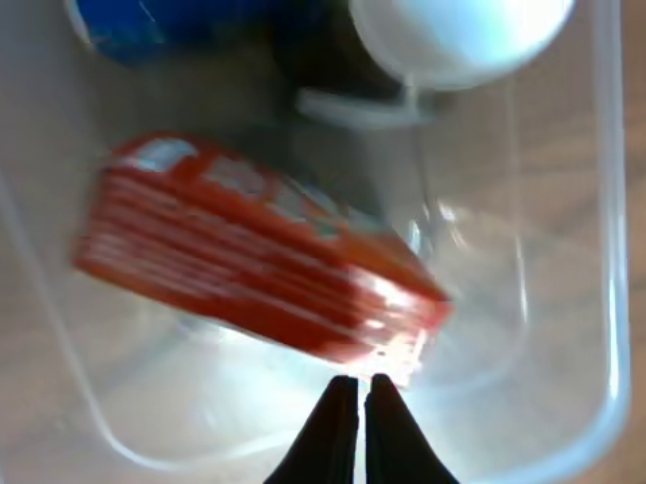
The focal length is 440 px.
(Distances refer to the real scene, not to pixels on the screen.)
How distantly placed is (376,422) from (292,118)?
0.12 metres

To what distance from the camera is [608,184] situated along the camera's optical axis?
18.7 cm

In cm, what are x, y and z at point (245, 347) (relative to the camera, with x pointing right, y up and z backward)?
(-3.2, -4.5, -18.7)

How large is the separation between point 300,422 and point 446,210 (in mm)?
115

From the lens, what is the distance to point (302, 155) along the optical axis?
17.0cm

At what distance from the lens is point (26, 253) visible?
0.17m

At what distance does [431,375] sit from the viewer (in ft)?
0.66

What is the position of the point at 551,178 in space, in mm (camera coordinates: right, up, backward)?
(99, 28, -183)

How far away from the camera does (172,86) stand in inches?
6.29

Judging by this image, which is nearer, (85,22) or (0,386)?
(85,22)

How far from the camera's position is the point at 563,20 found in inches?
6.63

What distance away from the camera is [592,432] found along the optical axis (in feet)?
0.72

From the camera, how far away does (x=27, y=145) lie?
0.524 feet

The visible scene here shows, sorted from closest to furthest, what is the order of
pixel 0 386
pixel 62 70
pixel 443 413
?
pixel 62 70 < pixel 0 386 < pixel 443 413

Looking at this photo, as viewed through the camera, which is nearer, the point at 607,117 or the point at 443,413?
the point at 607,117

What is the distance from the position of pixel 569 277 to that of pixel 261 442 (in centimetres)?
16.1

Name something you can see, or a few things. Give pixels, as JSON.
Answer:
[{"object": "red box", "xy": [255, 276]}]

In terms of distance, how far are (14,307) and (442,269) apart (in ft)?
0.56
